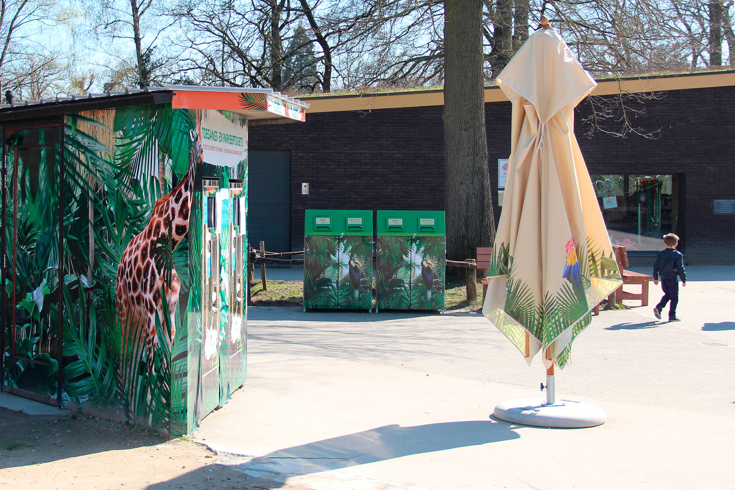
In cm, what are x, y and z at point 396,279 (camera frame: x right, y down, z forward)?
(46, 55, 1019)

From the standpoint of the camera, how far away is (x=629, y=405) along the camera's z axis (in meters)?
5.60

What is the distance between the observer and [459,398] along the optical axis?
19.0 feet

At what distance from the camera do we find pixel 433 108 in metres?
16.6

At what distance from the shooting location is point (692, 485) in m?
3.91

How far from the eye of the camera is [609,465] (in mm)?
4223

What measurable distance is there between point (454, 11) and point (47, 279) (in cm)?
960

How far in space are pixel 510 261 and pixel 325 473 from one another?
2204mm

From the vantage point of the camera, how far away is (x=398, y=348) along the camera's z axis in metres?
7.80

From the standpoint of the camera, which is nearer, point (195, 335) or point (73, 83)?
point (195, 335)

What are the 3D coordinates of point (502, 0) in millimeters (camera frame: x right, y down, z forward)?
(3488, -6294, 16625)

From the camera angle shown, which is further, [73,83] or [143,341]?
[73,83]

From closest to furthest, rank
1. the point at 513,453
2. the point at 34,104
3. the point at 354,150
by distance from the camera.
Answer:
1. the point at 513,453
2. the point at 34,104
3. the point at 354,150

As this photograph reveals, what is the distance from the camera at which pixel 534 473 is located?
13.5 ft

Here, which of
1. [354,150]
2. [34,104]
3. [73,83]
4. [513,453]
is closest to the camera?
[513,453]

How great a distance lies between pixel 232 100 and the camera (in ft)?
15.4

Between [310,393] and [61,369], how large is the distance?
7.01 feet

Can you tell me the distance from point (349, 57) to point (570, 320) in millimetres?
11673

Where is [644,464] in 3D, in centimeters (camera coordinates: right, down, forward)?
(183, 144, 425)

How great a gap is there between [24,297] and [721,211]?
1681 cm

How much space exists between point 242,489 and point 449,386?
2769 mm

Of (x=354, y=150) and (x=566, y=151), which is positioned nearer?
(x=566, y=151)

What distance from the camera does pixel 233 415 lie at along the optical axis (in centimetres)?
525
